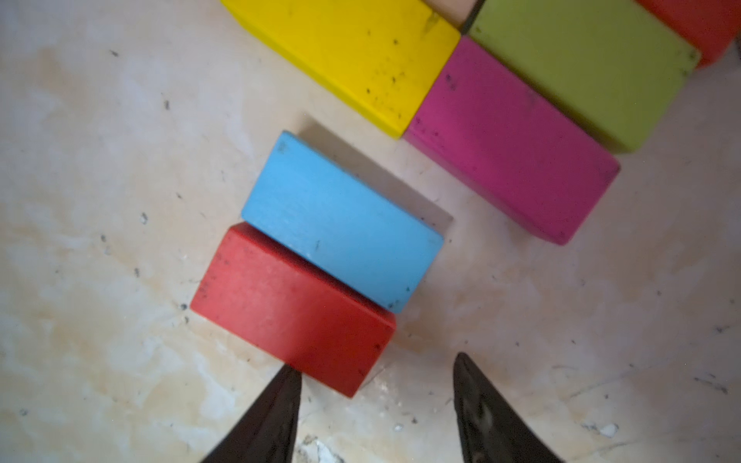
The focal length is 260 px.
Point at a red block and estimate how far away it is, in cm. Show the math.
Position in the image: (292, 304)
Edge pixels: (211, 262), (377, 359)
Size in the image = √((377 - 211)² + (359 - 262)²) = 192 px
Real size ≈ 5.8 cm
Depth = focal length × real size / size in the image = 260 × 5.8 / 192 = 7.9 cm
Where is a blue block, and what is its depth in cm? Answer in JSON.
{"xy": [340, 220], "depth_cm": 7.8}
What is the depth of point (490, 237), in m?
0.10
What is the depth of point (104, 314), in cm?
9.7
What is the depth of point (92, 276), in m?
0.10
